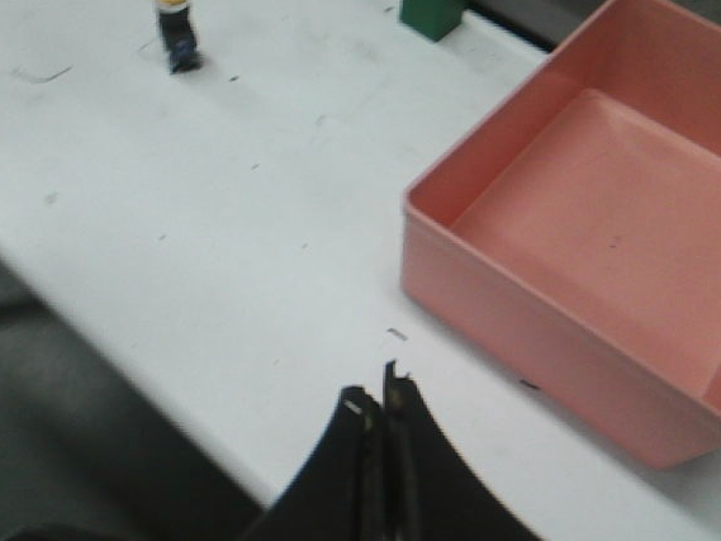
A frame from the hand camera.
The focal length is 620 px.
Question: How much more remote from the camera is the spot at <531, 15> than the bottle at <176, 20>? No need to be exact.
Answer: 0.08 m

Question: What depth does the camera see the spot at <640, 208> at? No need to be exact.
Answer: 0.52 m

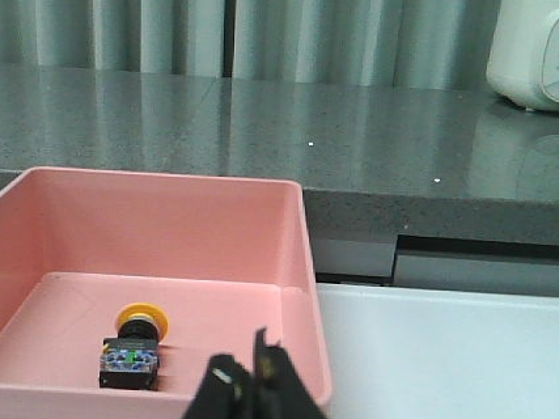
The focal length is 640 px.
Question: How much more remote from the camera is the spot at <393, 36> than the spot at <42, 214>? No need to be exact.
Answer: 0.61 m

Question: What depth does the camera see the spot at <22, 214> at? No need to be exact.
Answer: 0.52 m

